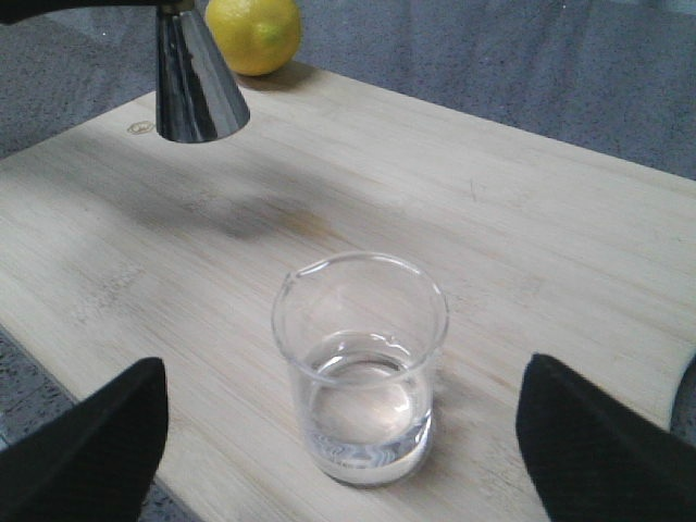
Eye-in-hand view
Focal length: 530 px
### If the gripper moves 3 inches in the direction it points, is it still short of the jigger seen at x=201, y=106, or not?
yes

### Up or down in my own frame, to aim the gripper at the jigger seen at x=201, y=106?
You'd move up.

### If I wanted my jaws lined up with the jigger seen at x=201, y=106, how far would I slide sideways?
Something like 0.061 metres to the left.

